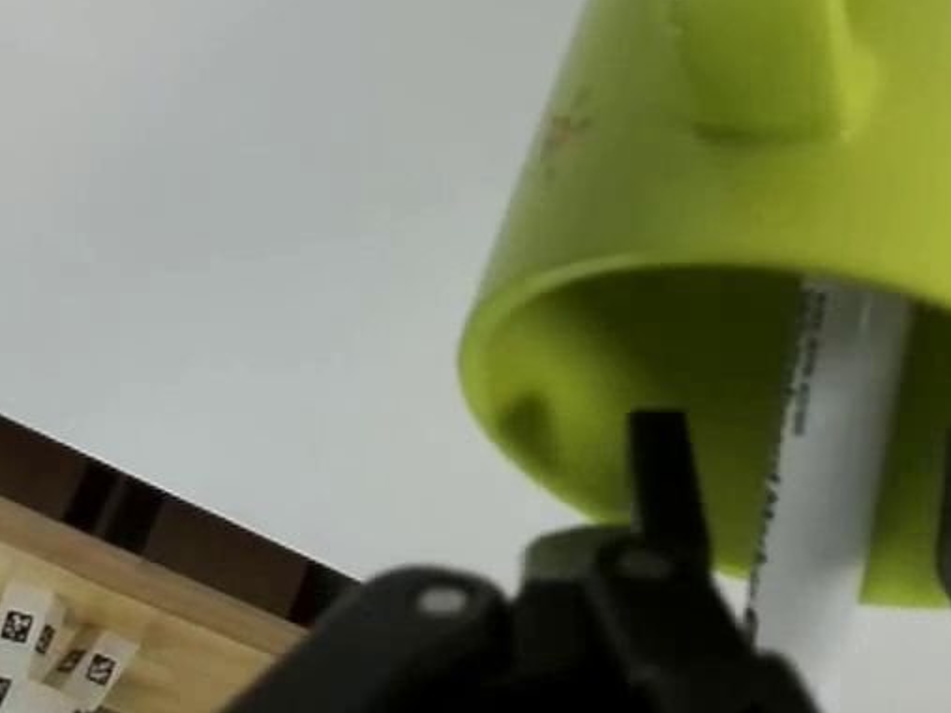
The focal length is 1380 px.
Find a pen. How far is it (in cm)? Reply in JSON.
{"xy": [837, 432], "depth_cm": 17.9}
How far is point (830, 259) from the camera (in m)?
0.132
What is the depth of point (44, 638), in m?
1.038
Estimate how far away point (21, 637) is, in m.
1.031
